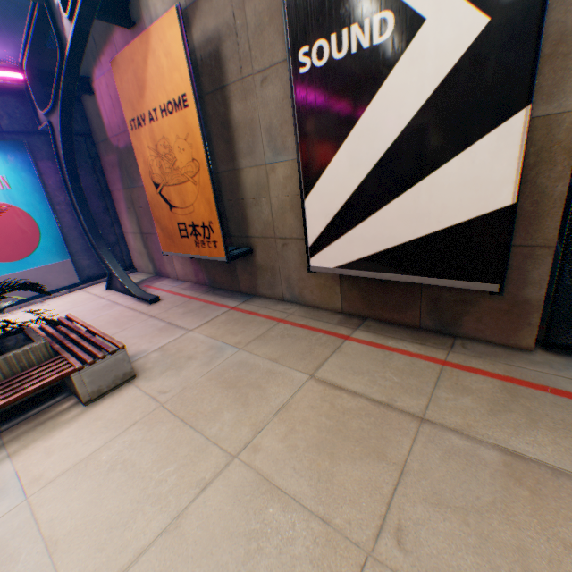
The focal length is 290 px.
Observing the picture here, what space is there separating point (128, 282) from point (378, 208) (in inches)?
295

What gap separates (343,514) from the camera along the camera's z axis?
2424 mm

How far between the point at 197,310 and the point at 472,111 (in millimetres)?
6139

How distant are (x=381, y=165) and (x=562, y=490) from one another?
362 centimetres

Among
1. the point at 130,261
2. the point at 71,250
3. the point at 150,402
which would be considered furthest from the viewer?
the point at 130,261

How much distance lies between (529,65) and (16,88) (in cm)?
1158

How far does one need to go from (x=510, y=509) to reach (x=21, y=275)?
11.7 meters

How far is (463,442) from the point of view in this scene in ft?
9.50

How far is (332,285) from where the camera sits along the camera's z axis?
5766 mm

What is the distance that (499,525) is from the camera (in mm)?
2219

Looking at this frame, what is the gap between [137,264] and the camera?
36.2 ft

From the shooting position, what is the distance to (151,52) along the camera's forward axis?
5.38 meters

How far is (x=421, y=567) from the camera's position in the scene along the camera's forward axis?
6.71 feet

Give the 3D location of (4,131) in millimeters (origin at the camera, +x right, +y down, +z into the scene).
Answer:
(-7880, -4308, 7992)

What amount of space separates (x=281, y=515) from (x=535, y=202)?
4429 millimetres

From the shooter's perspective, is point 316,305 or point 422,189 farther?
point 316,305

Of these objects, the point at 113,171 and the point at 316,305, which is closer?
the point at 316,305

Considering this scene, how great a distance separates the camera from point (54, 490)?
9.68 ft

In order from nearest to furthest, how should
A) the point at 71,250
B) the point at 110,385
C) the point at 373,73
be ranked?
the point at 373,73
the point at 110,385
the point at 71,250

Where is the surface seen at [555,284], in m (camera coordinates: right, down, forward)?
(3.54, -0.02, 3.76)

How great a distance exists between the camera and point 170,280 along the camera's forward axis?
31.3 ft

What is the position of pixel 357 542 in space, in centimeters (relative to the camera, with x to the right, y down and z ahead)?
(56, 200, 223)

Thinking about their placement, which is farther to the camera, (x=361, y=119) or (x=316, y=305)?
(x=316, y=305)
